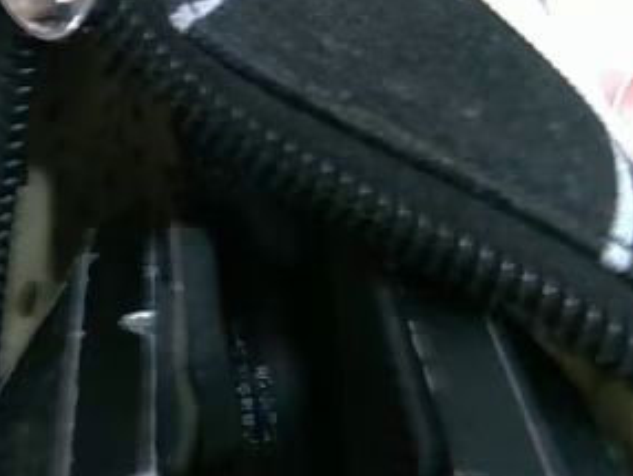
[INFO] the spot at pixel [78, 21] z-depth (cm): 7.2
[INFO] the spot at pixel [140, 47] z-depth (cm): 7.1
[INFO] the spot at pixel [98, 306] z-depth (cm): 7.0
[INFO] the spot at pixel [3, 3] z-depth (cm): 7.4
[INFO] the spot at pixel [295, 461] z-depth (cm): 7.9
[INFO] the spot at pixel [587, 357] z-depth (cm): 7.2
